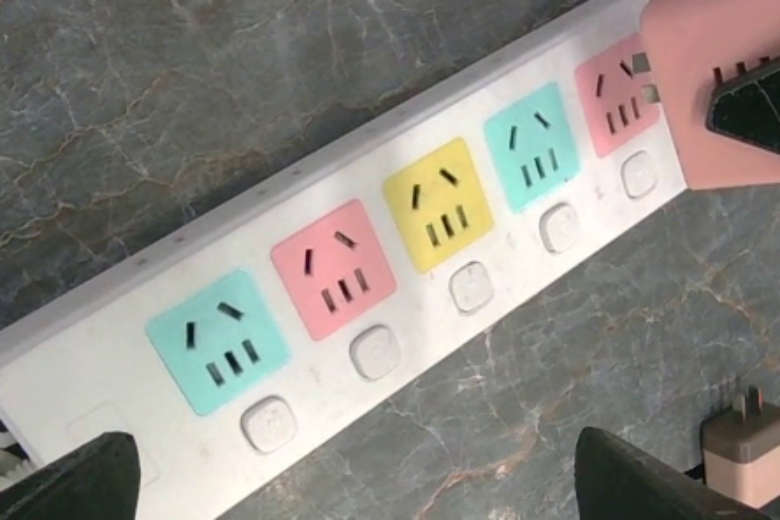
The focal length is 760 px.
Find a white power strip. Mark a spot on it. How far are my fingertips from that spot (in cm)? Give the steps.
Where the fingertips would meet: pixel (353, 445), depth ~ 14.9 cm
White power strip: pixel (234, 343), depth ~ 22.4 cm
Ahead = object depth - fingertip depth = 22.4 - 14.9 = 7.5 cm
Right of the fingertips ~ -3.6 cm
Down from the fingertips ~ -2.1 cm
Total distance = sqrt(ahead**2 + right**2 + down**2) = sqrt(7.5**2 + (-3.6)**2 + (-2.1)**2) = 8.6 cm
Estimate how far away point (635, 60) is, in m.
0.271
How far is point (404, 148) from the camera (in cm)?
23.5
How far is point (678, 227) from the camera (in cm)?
34.4
